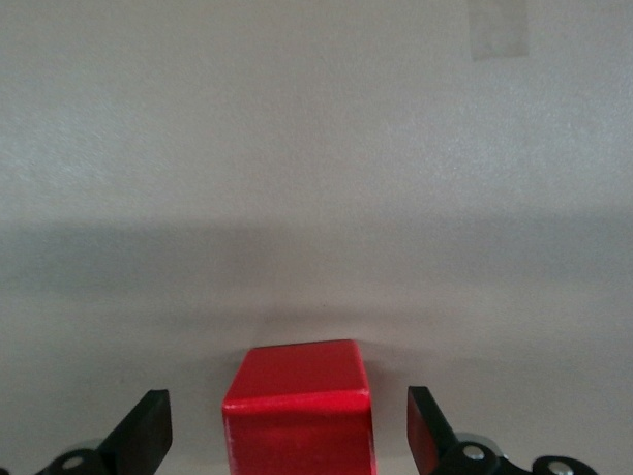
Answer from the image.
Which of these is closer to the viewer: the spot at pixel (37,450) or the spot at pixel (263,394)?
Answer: the spot at pixel (263,394)
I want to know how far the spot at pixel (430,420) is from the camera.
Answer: 12.2 centimeters
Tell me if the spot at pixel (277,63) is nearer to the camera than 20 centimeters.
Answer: yep
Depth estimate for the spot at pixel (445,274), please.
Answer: 17.3 centimeters
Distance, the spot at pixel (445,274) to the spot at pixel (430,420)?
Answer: 6.8 centimeters
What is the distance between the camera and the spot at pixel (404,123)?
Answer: 16.7 centimeters
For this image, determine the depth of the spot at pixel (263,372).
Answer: 15.1 centimeters
